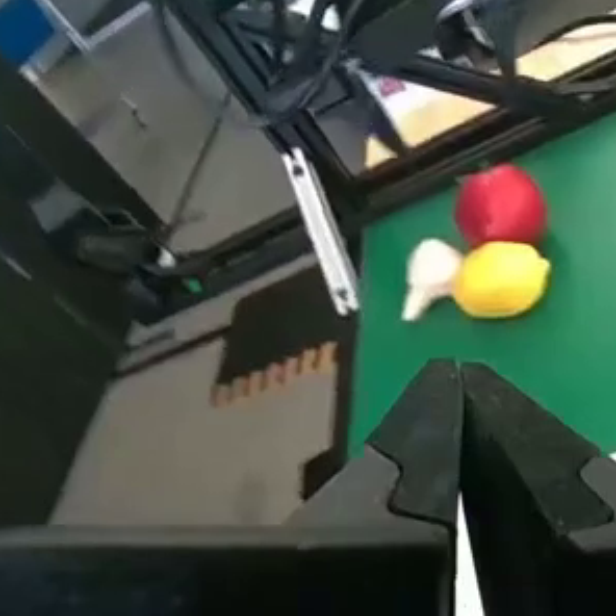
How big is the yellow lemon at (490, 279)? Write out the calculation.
Physical size ≈ 6.1 cm
Endpoints: (456, 279), (546, 279)
Apparent size = 546 − 456 = 90 px
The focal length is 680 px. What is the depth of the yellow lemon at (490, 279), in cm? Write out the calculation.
Distance from the camera = focal length × physical size ÷ apparent size = 680 × 6.1 ÷ 90 = 46.1 cm
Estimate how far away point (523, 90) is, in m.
0.58
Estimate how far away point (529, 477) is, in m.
0.07
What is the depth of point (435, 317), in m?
0.52
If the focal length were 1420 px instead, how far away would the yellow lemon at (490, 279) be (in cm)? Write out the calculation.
Distance from the camera = focal length × physical size ÷ apparent size = 1420 × 6.1 ÷ 90 = 96.2 cm
